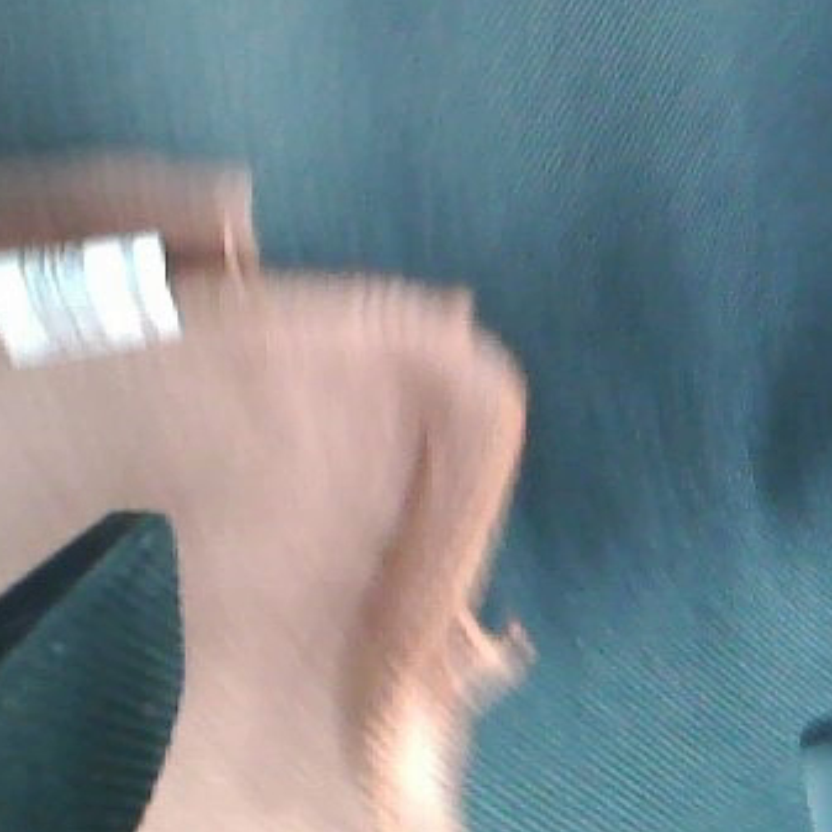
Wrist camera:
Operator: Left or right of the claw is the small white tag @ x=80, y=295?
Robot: left
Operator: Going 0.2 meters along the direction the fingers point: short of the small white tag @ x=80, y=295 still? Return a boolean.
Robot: False
